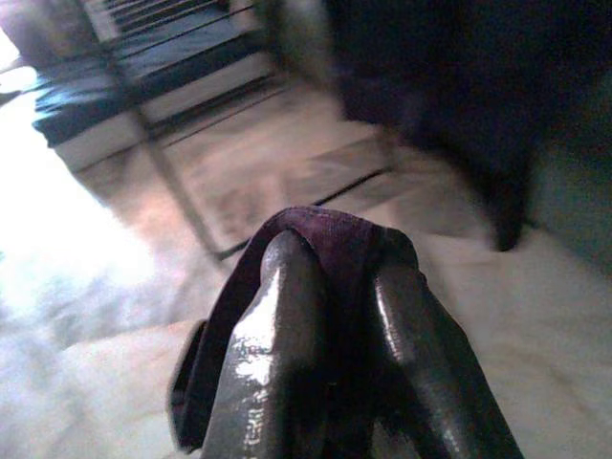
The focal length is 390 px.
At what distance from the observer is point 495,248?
849mm

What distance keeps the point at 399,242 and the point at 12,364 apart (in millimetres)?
1085

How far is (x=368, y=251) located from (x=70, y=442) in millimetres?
910

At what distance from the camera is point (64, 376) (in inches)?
32.63

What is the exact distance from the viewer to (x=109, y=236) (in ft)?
3.52

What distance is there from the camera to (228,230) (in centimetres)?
100.0

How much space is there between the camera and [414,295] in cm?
6.8

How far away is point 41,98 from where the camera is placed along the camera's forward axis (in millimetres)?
1270

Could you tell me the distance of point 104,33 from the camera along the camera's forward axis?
696mm

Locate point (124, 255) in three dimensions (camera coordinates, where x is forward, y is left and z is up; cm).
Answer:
(101.8, 48.3, -6.9)

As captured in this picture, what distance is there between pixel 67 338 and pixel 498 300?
0.96 metres

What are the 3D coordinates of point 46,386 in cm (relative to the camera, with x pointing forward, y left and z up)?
(82.2, 55.9, -33.6)

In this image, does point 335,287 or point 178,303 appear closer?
point 335,287

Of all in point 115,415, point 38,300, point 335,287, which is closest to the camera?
point 335,287

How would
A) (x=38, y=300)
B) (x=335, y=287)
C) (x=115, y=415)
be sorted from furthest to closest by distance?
(x=38, y=300) > (x=115, y=415) > (x=335, y=287)

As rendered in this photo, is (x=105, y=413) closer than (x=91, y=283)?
Yes

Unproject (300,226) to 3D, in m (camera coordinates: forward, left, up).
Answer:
(0.087, 0.002, 0.001)

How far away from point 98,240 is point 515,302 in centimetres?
105.5

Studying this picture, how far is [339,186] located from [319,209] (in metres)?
0.95

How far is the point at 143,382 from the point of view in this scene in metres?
0.79

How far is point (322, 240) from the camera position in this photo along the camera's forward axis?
8.0 cm

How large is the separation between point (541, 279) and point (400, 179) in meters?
0.40
